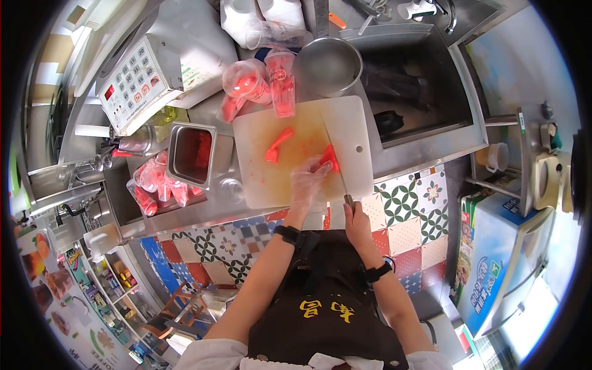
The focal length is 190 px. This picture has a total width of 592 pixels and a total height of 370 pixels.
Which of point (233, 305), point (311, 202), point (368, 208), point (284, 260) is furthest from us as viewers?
point (368, 208)

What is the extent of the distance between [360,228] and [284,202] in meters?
0.24

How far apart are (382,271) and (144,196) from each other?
983 mm

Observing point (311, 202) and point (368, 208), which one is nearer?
point (311, 202)

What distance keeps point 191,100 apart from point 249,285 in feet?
1.82

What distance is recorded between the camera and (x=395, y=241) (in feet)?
4.59

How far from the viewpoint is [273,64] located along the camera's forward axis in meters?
0.43

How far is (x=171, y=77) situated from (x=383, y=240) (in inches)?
65.44

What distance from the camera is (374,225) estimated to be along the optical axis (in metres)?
1.40

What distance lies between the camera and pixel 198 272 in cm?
189.7

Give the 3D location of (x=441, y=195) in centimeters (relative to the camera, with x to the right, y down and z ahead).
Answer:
(123.2, 15.1, 128.0)

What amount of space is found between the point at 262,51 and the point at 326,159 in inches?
15.52

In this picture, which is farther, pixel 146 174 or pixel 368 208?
pixel 368 208

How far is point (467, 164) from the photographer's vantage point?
3.803 ft

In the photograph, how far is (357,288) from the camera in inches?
15.95

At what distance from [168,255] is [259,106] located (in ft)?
8.36

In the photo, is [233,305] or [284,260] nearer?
[233,305]

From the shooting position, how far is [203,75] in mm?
395

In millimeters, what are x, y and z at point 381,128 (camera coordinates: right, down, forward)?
(311, -186, 643)

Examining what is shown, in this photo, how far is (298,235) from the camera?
408 mm

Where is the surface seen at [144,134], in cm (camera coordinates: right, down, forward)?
(-69.0, -19.6, 62.4)

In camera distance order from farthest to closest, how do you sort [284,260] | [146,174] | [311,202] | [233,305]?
[146,174], [311,202], [284,260], [233,305]

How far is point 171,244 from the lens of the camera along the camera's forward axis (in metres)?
1.92
